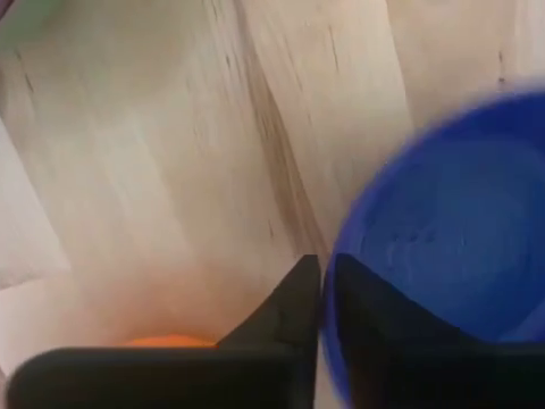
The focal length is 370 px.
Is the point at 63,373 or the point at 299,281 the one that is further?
the point at 299,281

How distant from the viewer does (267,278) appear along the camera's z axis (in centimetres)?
14.7

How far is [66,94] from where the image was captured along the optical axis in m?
0.133

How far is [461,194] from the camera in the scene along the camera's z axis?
13.3 cm

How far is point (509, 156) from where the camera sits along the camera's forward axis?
0.424ft

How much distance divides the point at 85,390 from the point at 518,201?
0.147 metres

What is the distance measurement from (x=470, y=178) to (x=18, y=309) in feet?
0.601

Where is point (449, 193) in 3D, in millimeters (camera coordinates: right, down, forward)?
(65, -4, 133)

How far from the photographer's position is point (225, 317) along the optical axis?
0.151 m

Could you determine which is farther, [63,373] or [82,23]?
[82,23]

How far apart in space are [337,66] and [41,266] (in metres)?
0.135

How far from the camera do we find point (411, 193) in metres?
0.134

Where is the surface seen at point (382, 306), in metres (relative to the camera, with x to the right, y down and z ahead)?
(0.022, 0.020, 0.072)

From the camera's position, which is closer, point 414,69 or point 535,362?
point 535,362

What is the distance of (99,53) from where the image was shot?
130 millimetres

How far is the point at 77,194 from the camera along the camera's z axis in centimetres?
14.1

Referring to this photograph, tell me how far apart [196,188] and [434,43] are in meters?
0.099

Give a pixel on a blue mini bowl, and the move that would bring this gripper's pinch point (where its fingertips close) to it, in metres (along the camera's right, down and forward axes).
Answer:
(467, 216), offset (0.056, -0.015, 0.026)
